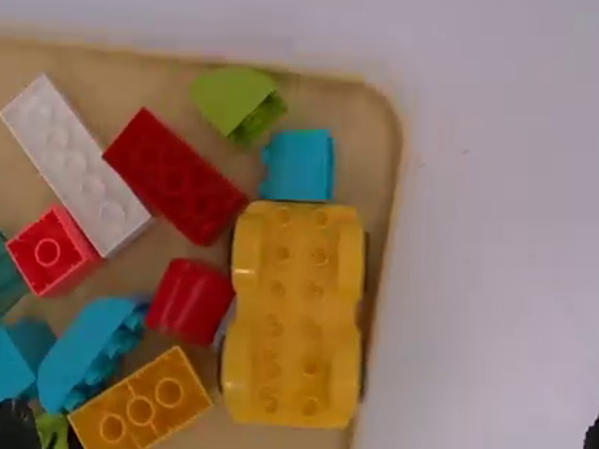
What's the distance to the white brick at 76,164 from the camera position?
11.4 in.
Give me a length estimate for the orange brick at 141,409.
2.5 in.
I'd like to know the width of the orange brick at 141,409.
1.3 in.
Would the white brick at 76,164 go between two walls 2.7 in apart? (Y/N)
Y.
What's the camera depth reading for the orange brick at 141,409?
10.3 in.
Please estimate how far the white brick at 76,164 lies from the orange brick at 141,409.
5.0 in.
